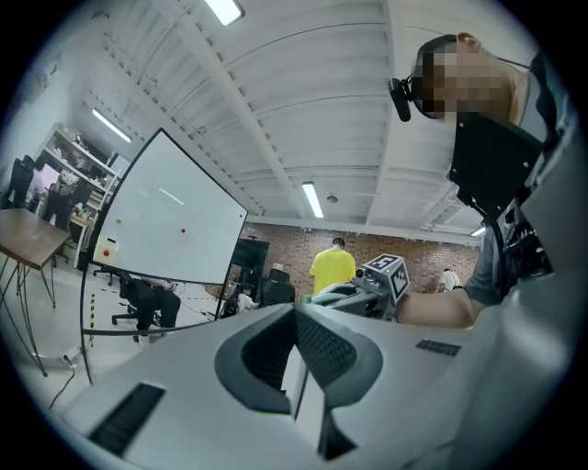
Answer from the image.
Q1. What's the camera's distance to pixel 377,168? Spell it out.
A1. two hundred twenty-two centimetres

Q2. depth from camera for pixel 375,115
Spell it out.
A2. one hundred thirty-six centimetres

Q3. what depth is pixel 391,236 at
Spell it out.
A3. three hundred fifty-three centimetres

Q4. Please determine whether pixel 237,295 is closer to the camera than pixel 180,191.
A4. no

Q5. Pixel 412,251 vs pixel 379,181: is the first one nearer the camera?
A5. no

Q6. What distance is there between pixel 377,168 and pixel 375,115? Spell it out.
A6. one hundred three centimetres

